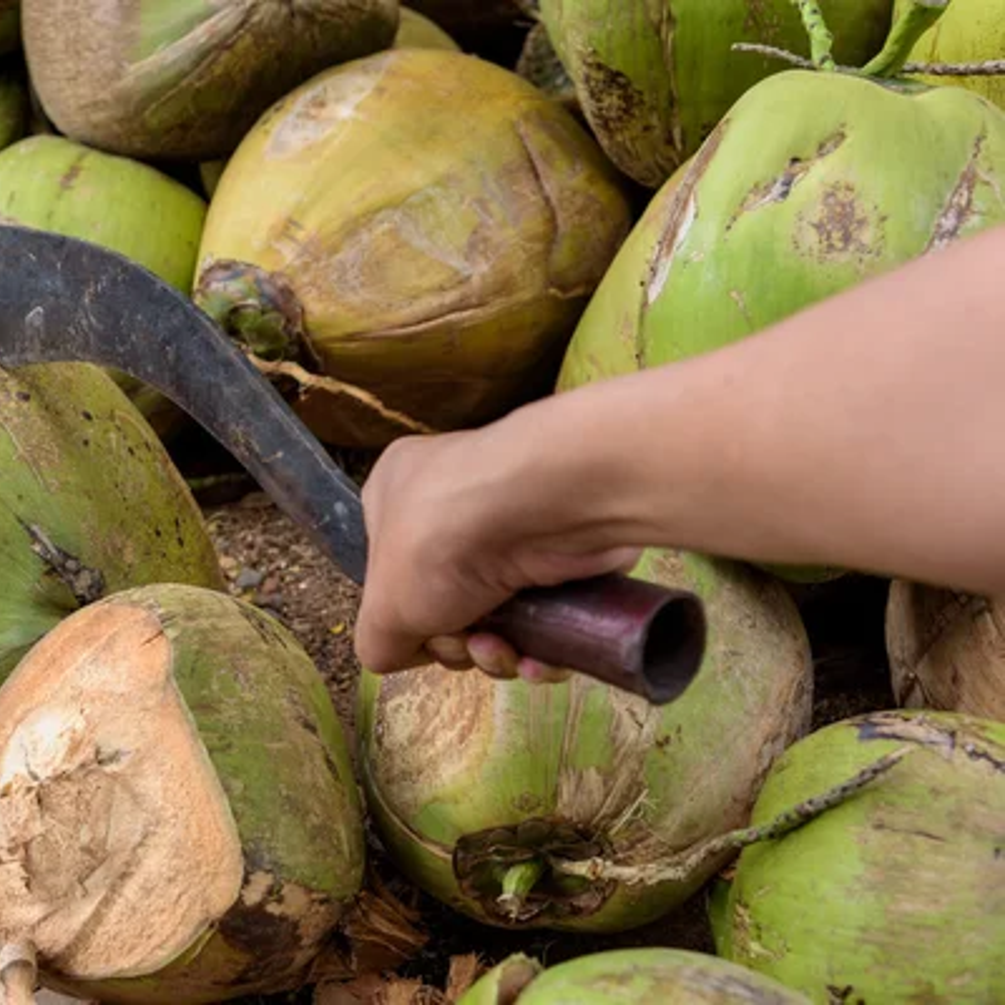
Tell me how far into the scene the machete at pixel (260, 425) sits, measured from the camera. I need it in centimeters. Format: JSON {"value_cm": 96.8}
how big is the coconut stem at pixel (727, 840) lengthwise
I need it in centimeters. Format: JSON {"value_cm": 14.0}
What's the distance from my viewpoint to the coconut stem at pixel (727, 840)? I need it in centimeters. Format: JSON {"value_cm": 92.2}
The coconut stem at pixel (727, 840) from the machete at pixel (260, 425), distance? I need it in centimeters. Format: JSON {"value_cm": 24.2}
